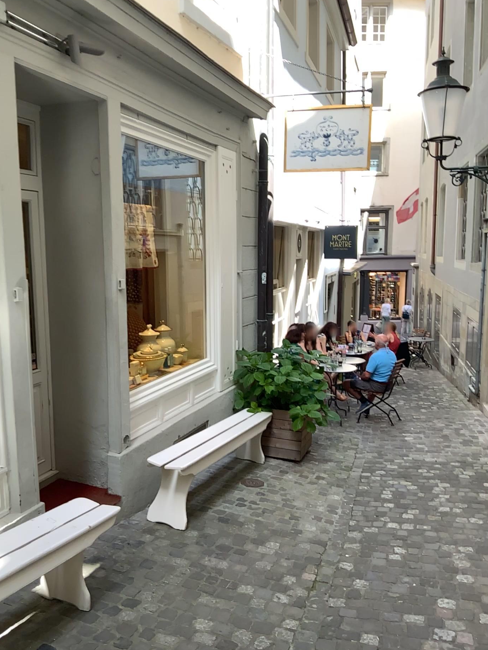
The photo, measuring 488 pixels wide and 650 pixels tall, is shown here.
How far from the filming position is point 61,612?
106 inches

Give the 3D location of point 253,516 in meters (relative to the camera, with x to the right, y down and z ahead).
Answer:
(0.07, 1.37, 4.06)

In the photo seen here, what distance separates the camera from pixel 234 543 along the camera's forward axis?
3.61m

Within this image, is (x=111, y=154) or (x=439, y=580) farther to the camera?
(x=111, y=154)

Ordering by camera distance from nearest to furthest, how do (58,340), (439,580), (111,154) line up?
(439,580) → (111,154) → (58,340)

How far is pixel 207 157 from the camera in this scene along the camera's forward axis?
4977 millimetres

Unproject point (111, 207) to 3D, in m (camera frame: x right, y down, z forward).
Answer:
(-0.83, -0.74, 3.60)

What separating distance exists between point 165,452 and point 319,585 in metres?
1.34

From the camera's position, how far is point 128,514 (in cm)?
383

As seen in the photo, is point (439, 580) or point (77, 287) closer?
point (439, 580)

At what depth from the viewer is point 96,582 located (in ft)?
9.79

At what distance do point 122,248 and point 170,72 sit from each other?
1353 mm

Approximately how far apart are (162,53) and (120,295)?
1613 millimetres

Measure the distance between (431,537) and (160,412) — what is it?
2120mm

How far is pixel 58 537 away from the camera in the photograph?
2.51 meters

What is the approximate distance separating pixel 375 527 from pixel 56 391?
242 centimetres

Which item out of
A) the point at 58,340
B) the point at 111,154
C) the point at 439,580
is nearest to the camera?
the point at 439,580

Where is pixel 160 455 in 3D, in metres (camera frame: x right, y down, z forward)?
(-0.57, 0.88, 3.83)

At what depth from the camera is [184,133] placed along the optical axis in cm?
449

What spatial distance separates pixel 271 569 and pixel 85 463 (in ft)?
4.81

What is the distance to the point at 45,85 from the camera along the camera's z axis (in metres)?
3.33

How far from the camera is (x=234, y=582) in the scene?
10.2 ft
